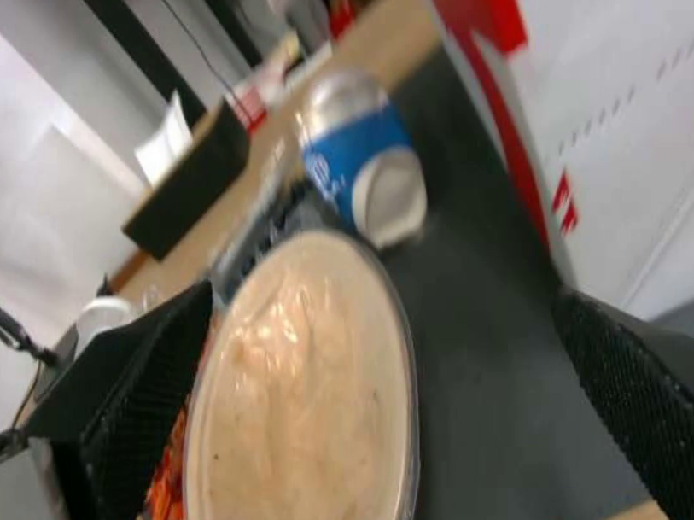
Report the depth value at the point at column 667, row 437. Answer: 7.9 cm
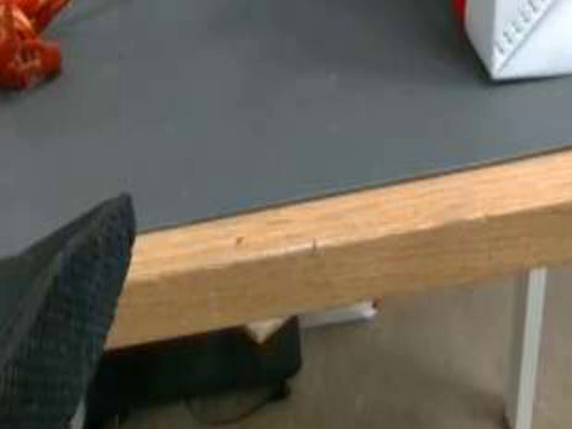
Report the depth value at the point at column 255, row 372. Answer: 128.8 cm
